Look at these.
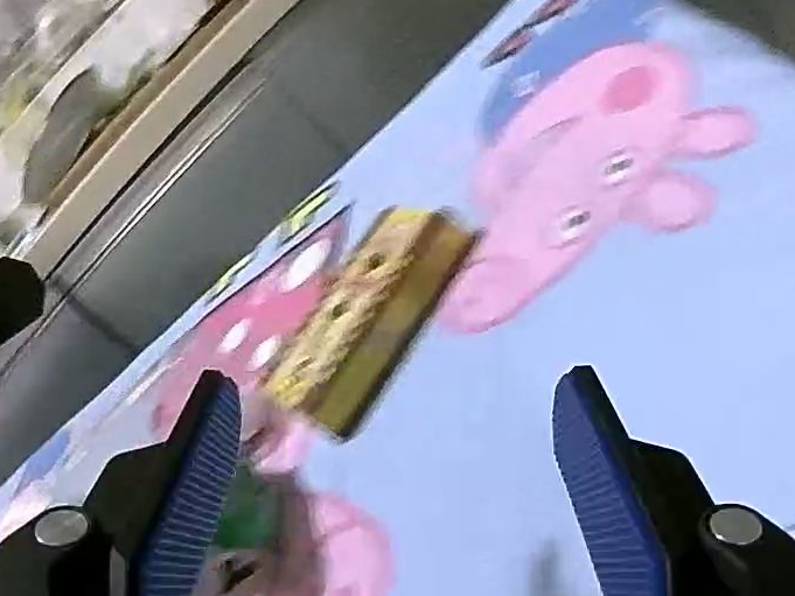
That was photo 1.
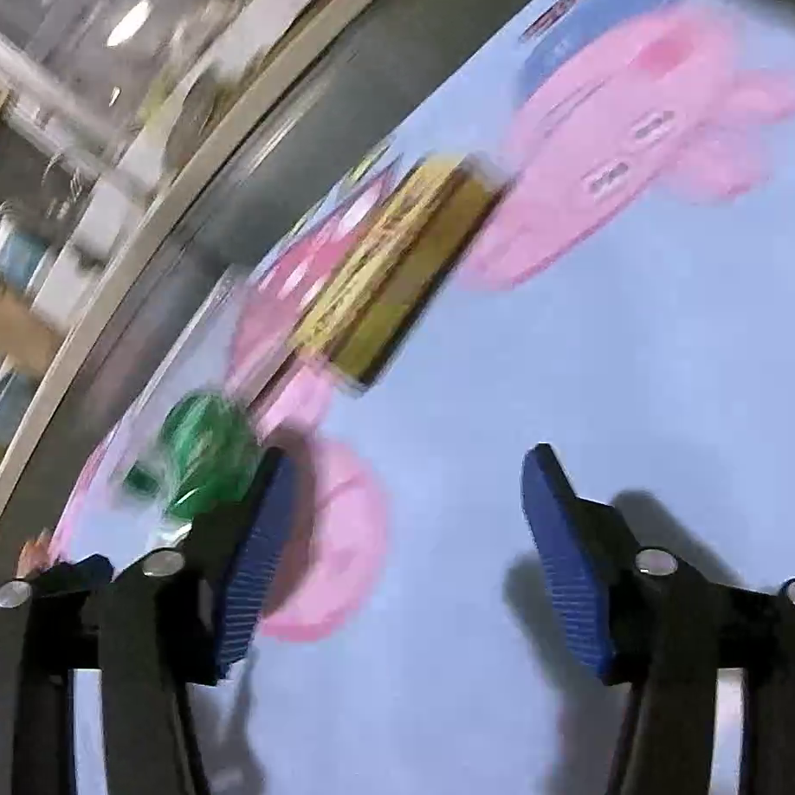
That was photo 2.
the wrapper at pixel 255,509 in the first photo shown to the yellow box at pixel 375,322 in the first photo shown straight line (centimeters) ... 10
